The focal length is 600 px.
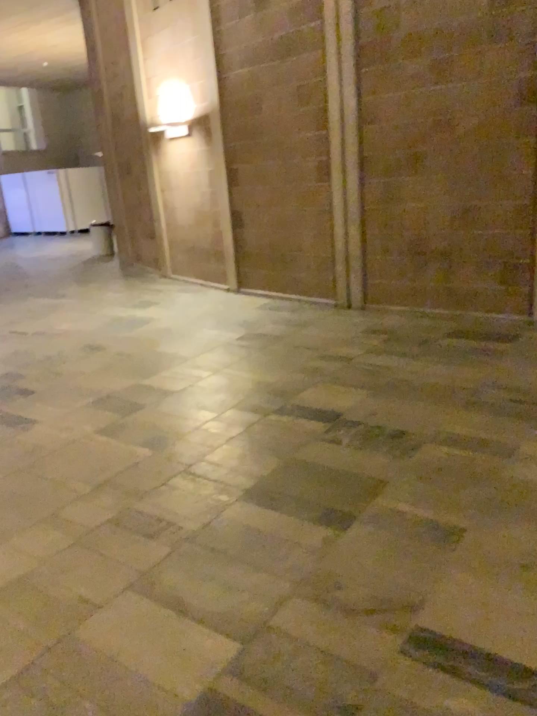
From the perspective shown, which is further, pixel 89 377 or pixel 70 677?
pixel 89 377

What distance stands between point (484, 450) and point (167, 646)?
74.9 inches

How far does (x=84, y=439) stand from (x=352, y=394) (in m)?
1.77

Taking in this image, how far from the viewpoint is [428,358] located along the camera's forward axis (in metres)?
4.57

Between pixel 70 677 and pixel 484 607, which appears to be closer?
pixel 70 677

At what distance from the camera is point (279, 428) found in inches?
143

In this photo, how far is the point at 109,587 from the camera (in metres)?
2.36

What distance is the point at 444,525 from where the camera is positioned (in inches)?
100

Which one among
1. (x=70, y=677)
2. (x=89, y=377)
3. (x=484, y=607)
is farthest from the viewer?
(x=89, y=377)

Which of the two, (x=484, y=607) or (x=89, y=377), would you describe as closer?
(x=484, y=607)

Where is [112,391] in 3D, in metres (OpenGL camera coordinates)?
(-1.17, -0.31, -4.47)

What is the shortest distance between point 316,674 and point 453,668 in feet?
1.40

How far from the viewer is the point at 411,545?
2.44m

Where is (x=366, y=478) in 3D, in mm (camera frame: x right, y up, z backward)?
(497, -642, -2986)

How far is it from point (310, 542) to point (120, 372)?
2797mm

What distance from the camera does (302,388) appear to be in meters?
4.21

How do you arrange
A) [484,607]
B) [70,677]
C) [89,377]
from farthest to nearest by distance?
[89,377], [484,607], [70,677]

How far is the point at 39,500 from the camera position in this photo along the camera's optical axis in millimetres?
3059

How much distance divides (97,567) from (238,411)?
1613 mm

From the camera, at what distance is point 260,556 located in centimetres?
247

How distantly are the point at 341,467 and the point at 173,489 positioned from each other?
0.87 m

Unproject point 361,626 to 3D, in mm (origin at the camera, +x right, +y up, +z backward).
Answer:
(321, -948, -2045)

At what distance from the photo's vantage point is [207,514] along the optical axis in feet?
9.20
